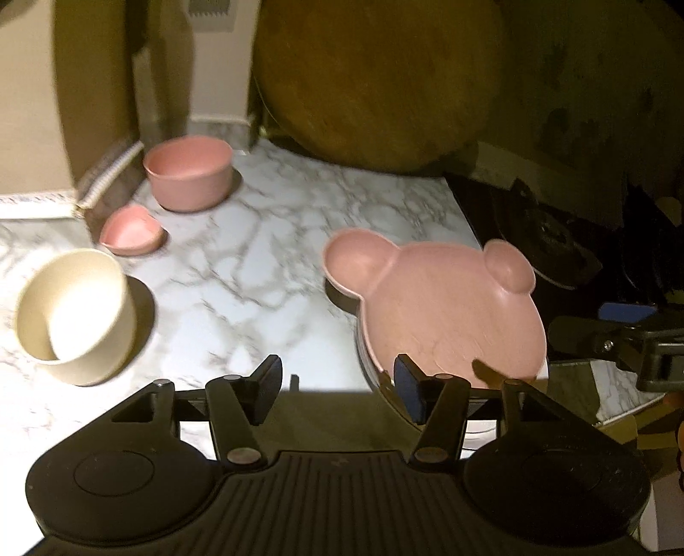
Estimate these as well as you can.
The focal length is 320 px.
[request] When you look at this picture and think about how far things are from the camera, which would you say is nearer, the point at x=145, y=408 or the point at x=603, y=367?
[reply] the point at x=145, y=408
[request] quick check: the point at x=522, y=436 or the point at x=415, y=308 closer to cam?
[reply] the point at x=522, y=436
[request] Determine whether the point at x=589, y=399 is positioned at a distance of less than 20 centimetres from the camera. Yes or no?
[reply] no
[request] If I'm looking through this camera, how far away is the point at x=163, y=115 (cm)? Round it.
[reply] around 39 centimetres
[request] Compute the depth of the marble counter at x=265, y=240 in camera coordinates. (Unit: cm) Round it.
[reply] around 35 centimetres
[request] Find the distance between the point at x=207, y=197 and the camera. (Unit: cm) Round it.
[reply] around 35 centimetres
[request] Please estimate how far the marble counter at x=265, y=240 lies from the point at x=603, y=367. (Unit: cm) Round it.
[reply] around 49 centimetres
